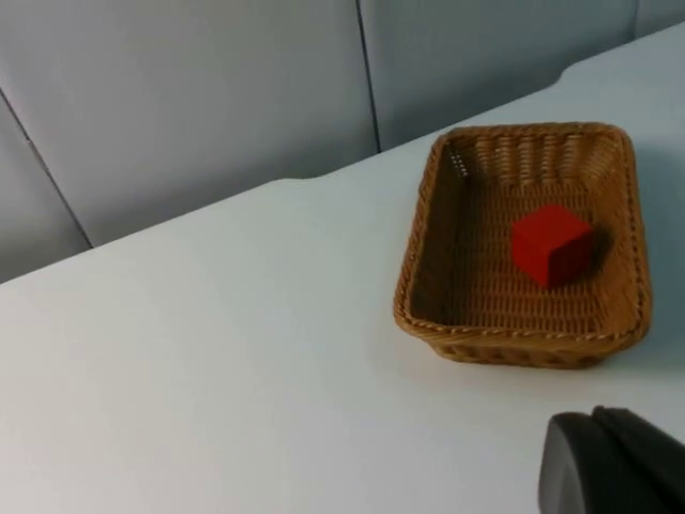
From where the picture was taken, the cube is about 58 centimetres away.
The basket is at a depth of 64 centimetres.
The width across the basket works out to 20 centimetres.
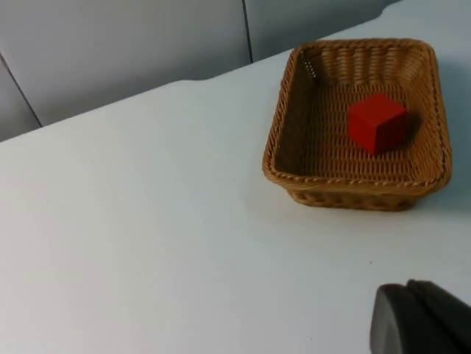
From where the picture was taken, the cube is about 54 centimetres away.
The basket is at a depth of 61 centimetres.
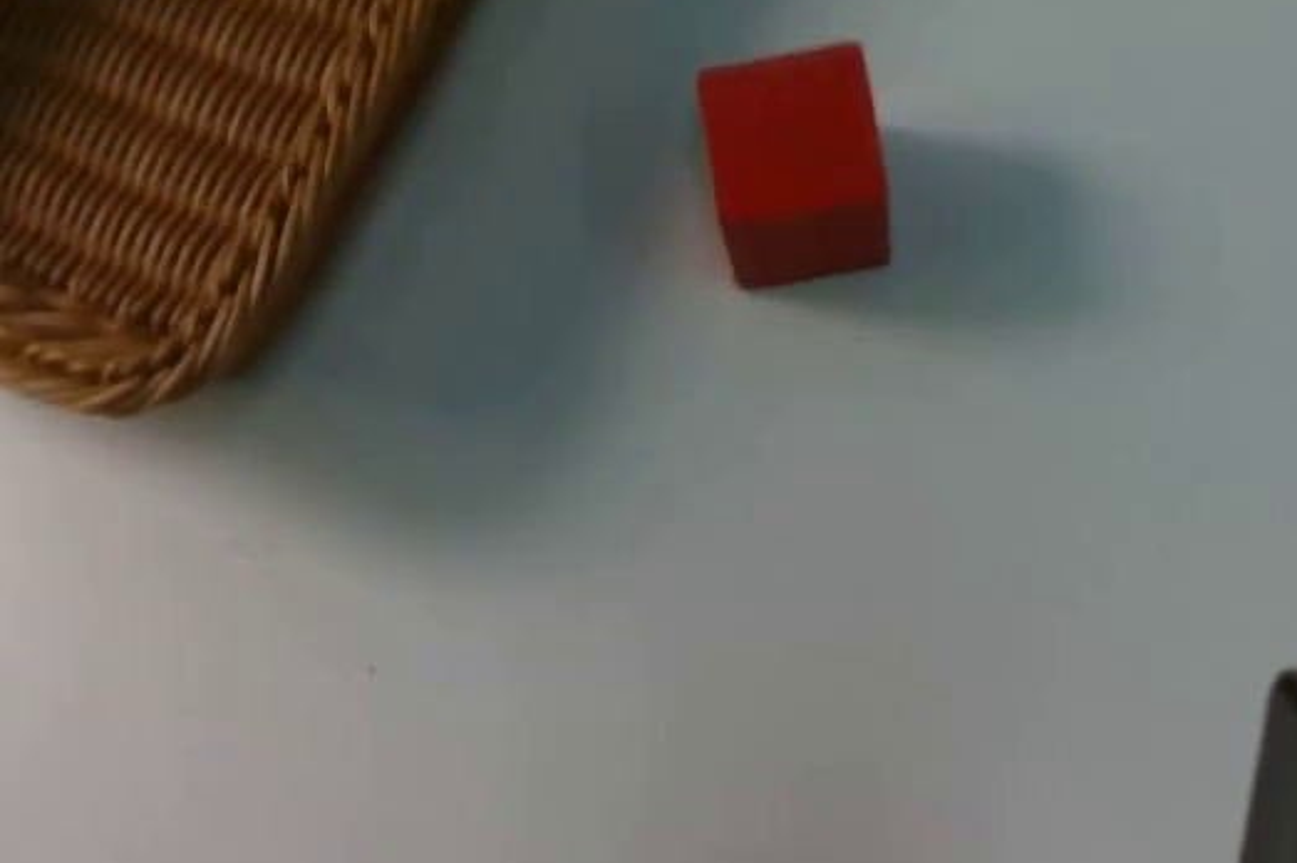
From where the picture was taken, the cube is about 42 centimetres away.
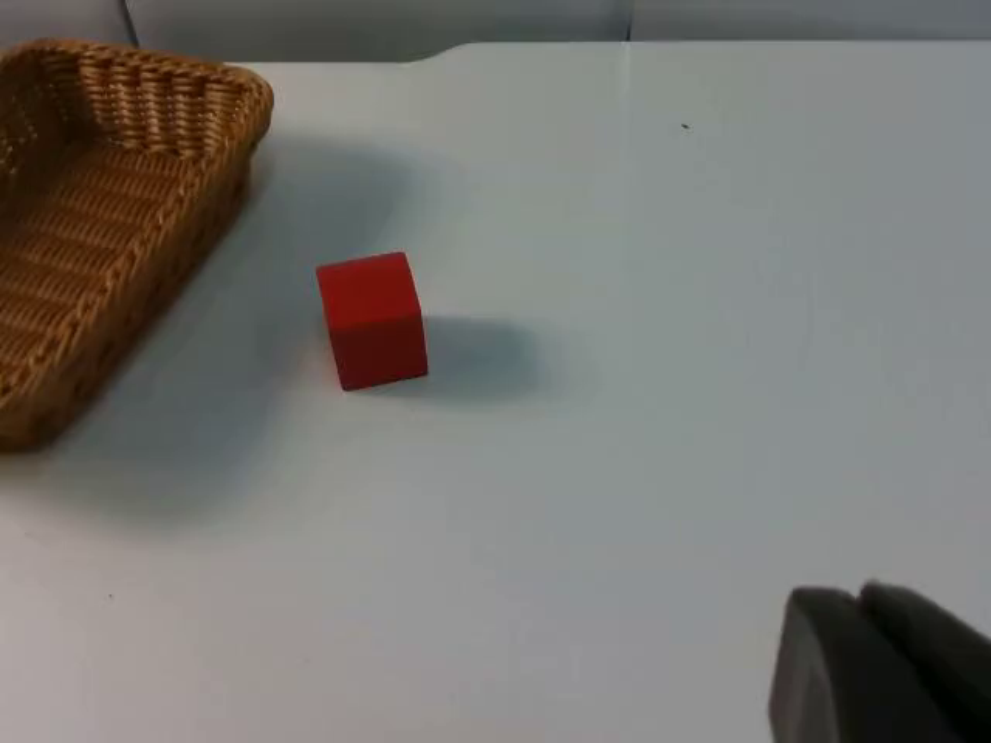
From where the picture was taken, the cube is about 47 centimetres away.
